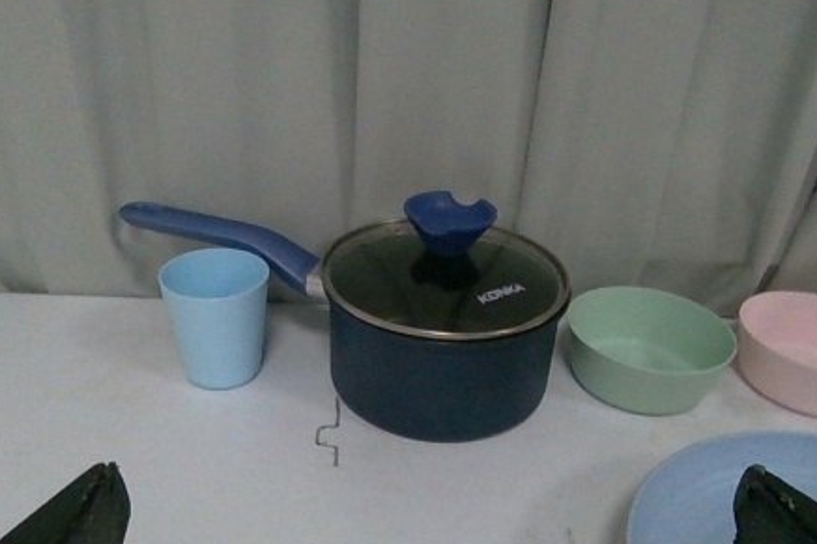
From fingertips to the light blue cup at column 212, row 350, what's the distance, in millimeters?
Around 436 millimeters to the light blue cup at column 212, row 350.
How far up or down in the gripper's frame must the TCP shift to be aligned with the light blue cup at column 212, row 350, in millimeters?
In gripper coordinates, the vertical correction needed to align with the light blue cup at column 212, row 350 is 215 millimeters down.
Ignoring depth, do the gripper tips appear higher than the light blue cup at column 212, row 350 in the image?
No.
